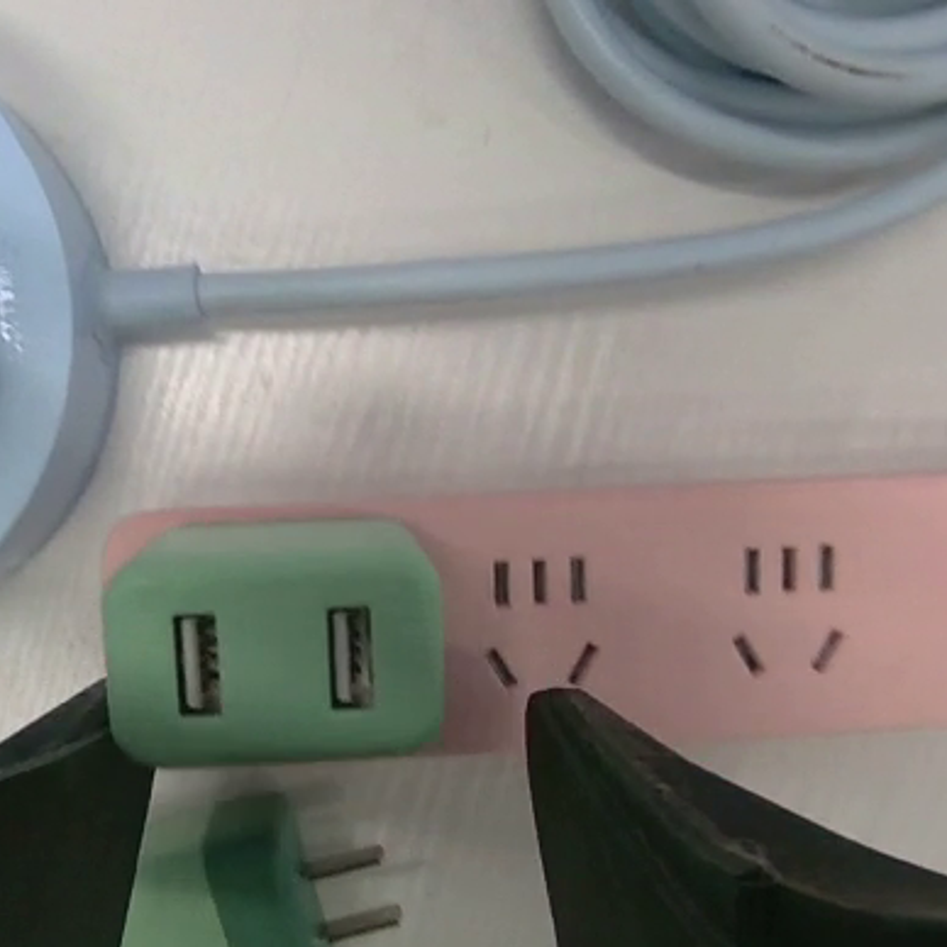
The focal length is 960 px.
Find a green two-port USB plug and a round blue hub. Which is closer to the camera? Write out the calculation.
Green two-port USB plug: at (277, 643), depth ≈ 11.2 cm
Round blue hub: at (20, 318), depth ≈ 14.8 cm
Depths: 11.2 < 14.8
Closer to the camera: green two-port USB plug
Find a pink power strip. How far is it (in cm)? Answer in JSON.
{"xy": [804, 601], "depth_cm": 16.0}
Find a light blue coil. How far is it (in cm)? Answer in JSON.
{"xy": [804, 98], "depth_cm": 15.7}
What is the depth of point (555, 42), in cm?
17.3
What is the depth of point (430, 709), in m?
0.114
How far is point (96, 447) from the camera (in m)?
0.173
